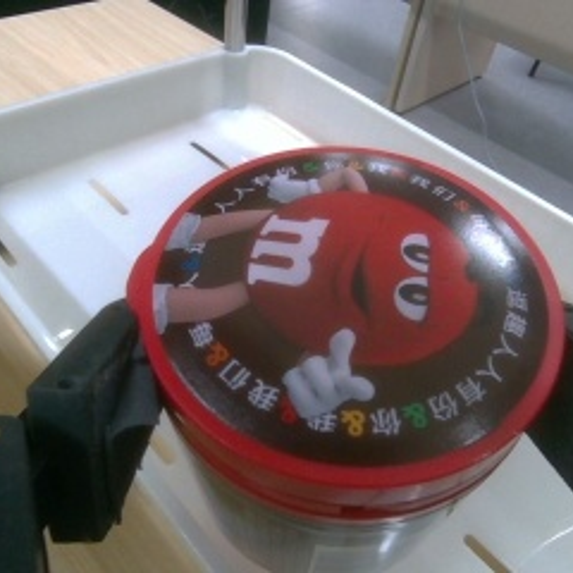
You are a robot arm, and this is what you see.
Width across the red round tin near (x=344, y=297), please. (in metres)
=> 0.065 metres
